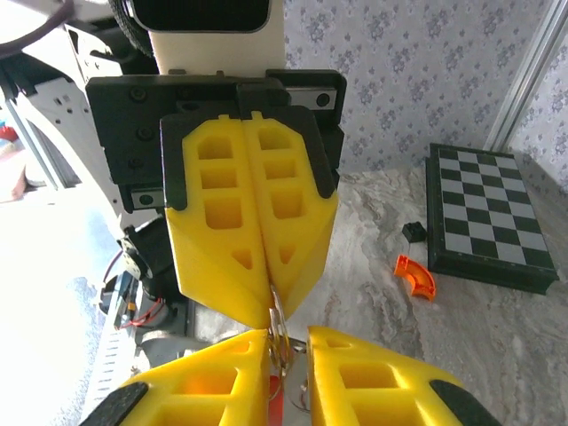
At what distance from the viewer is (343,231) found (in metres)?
0.649

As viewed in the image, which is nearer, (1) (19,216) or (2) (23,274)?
(2) (23,274)

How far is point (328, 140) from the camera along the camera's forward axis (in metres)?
0.157

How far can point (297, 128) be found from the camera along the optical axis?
117mm

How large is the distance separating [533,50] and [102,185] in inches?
33.50

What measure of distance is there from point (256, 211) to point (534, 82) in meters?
0.889

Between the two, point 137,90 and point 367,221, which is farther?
point 367,221

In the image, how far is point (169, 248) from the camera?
459 millimetres

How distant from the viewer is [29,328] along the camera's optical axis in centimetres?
50.1

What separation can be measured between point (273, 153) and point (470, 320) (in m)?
0.519

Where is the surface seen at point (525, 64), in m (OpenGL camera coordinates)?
(0.515, 0.319, -0.734)

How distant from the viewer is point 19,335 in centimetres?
49.4

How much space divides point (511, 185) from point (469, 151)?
0.427 ft

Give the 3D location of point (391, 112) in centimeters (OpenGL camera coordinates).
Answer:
(23.7, 22.5, -76.7)

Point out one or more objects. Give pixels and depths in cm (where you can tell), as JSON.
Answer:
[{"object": "keyring", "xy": [280, 331]}, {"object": "small black block", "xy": [413, 232], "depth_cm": 62.4}]

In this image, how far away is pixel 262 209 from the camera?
9.9cm

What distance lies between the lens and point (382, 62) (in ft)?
2.257

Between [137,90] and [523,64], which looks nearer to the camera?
[137,90]
